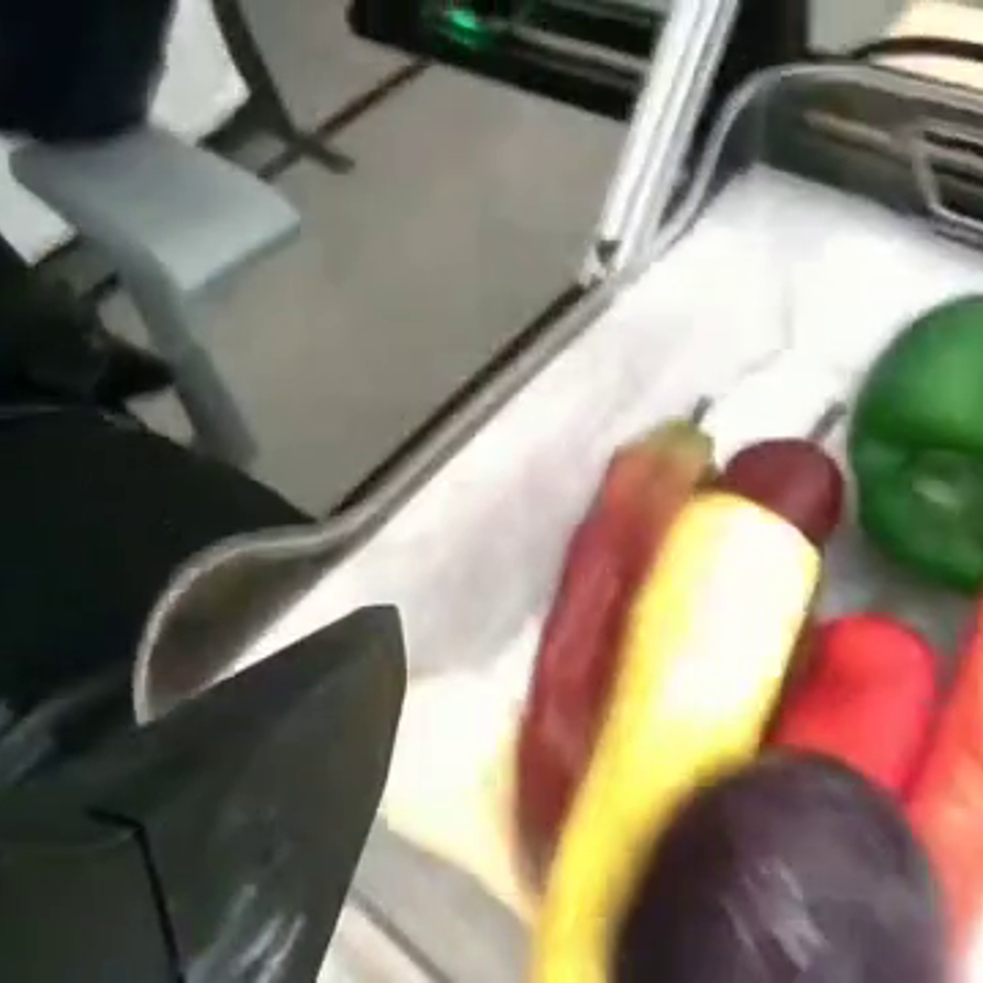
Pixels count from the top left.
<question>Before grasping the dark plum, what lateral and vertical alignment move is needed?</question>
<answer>Right: 1.6 cm and down: 4.7 cm</answer>
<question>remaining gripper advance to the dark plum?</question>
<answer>1.3 cm</answer>
